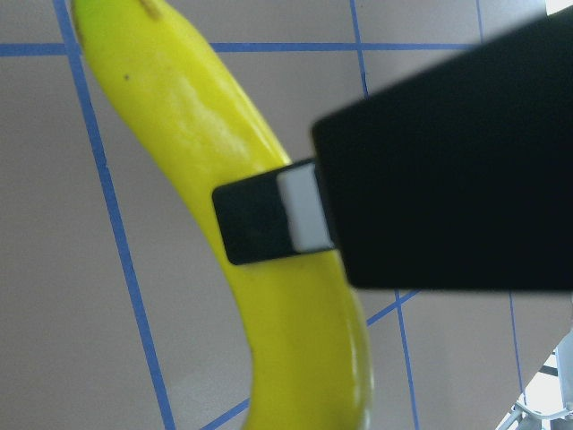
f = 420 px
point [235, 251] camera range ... 114 mm.
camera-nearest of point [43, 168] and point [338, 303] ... Point [338, 303].
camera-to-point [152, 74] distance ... 123 mm.
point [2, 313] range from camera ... 331 mm.
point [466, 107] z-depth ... 49 mm.
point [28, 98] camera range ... 341 mm.
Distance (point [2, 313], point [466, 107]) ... 387 mm.
